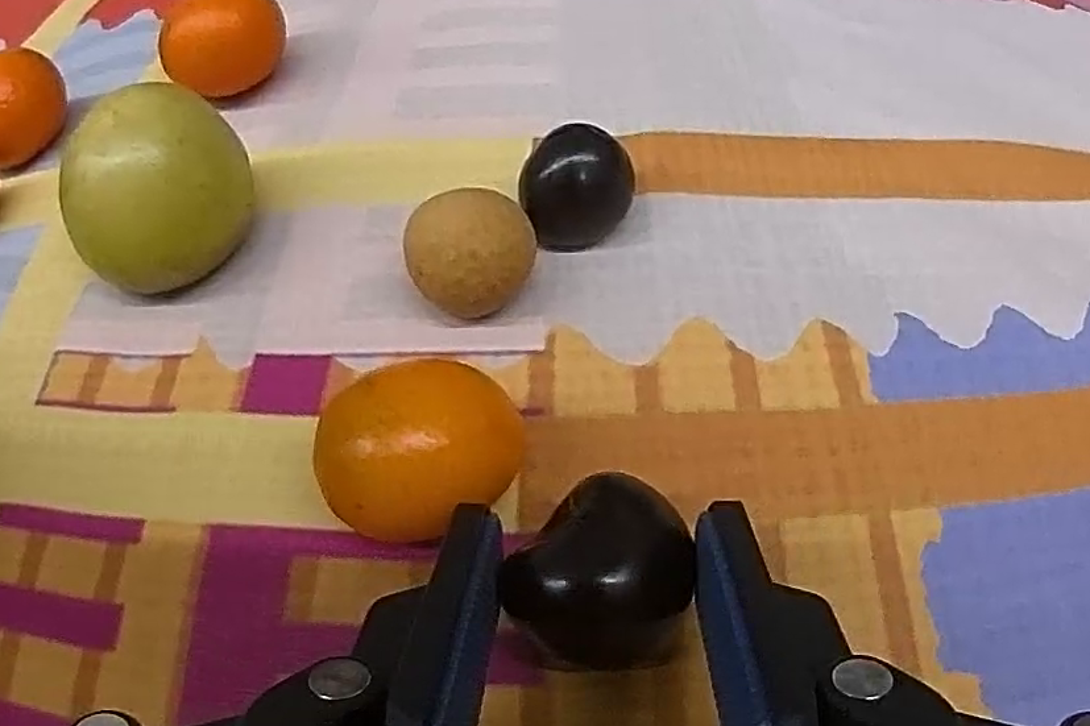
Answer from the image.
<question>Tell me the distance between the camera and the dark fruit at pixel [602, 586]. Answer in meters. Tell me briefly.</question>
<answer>Looks like 0.109 m.</answer>
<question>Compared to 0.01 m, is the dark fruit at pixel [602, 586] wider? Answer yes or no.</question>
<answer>yes</answer>
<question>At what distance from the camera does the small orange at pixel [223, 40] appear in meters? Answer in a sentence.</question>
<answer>The camera is 0.207 m from the small orange at pixel [223, 40].</answer>
